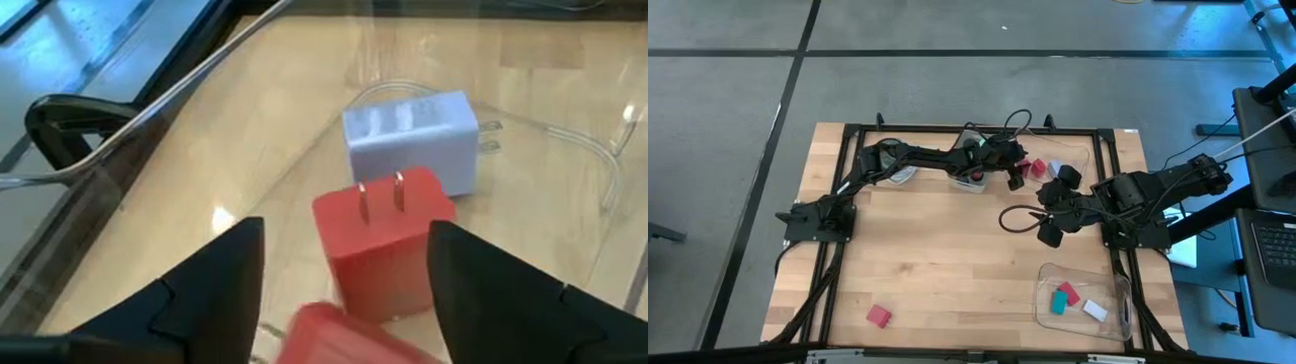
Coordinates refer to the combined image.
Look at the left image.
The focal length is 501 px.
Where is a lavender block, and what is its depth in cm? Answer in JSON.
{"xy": [412, 136], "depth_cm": 20.7}
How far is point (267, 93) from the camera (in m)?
0.323
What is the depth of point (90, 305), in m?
0.235
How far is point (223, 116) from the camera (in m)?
0.315
